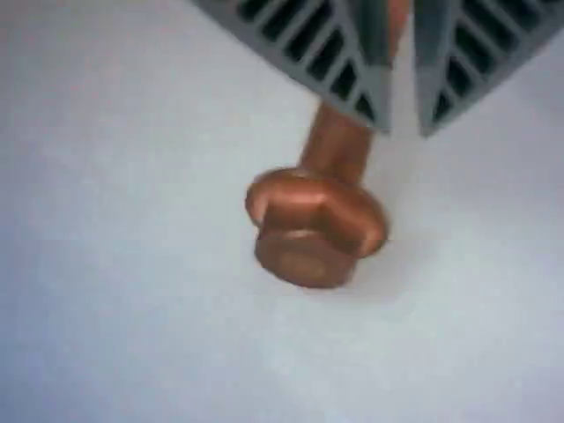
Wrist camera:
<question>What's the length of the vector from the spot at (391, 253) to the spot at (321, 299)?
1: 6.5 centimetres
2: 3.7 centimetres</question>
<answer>2</answer>
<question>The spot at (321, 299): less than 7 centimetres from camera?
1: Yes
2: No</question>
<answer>2</answer>
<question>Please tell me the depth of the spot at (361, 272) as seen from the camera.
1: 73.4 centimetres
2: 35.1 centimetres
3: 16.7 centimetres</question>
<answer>3</answer>
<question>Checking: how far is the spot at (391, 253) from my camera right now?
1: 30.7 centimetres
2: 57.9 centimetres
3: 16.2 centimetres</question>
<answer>3</answer>
